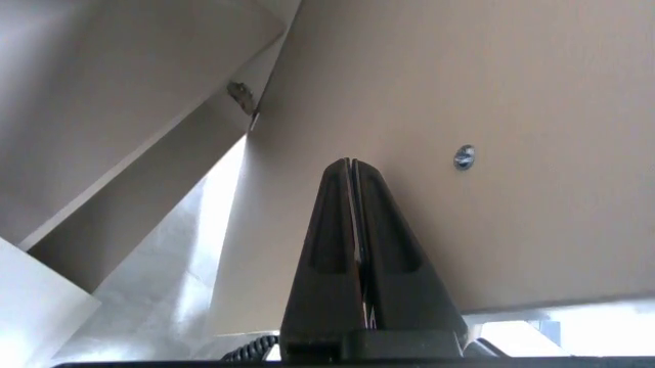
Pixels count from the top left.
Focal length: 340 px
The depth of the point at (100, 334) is 550 millimetres.
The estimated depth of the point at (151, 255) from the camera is 632 millimetres.
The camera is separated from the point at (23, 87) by 209 millimetres.
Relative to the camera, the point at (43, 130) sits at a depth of 206 millimetres.
